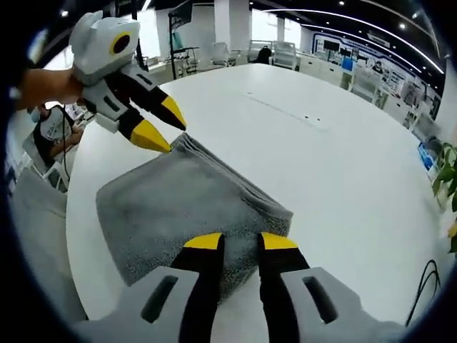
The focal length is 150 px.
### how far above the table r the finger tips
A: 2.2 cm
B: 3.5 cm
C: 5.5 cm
B

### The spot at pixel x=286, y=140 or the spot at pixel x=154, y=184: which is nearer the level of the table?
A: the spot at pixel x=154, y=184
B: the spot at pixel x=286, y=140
B

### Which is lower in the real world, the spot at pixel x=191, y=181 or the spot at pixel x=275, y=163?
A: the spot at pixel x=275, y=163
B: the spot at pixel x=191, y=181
A

